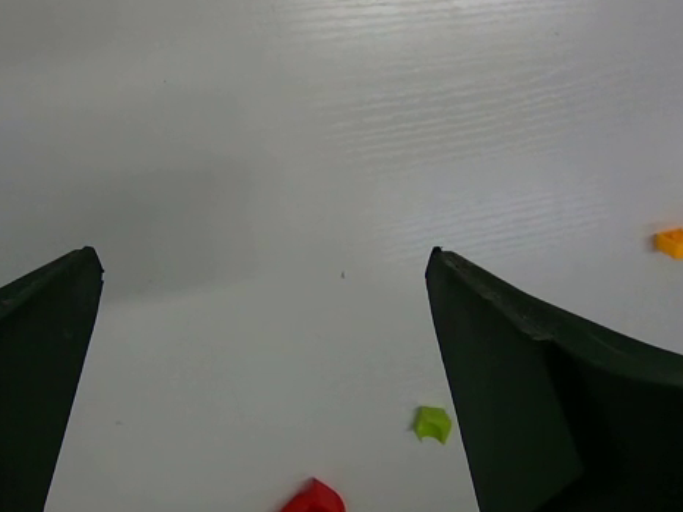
gripper has to go right for the orange lego seen at (680,242)? Answer: Yes
The orange lego seen at (680,242) — depth? Answer: 31.3 cm
